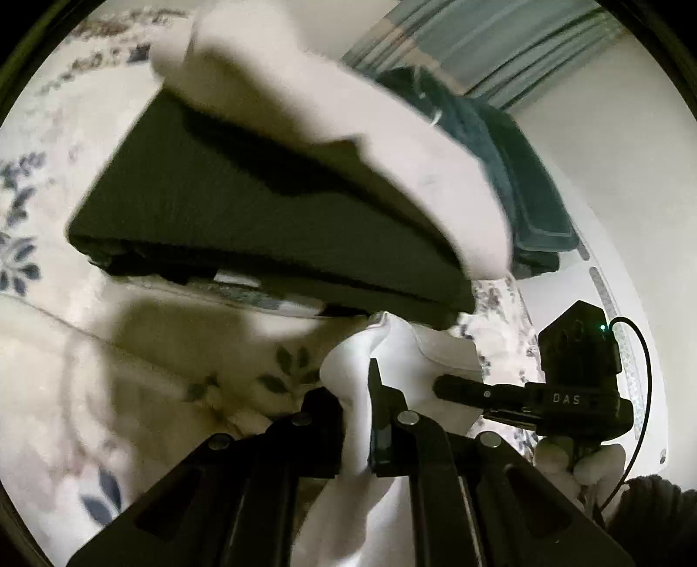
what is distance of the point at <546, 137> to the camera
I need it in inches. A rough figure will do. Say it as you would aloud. forty inches
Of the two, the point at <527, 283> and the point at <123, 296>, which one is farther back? the point at <527, 283>
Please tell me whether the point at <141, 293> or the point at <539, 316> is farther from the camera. the point at <539, 316>
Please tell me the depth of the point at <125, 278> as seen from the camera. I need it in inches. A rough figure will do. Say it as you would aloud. six inches
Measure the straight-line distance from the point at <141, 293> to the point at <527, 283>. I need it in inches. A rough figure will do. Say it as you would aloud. fifty-six inches
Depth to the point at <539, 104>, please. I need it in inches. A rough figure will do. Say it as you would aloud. forty inches
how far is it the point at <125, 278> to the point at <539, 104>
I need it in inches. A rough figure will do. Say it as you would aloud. seventy-nine inches
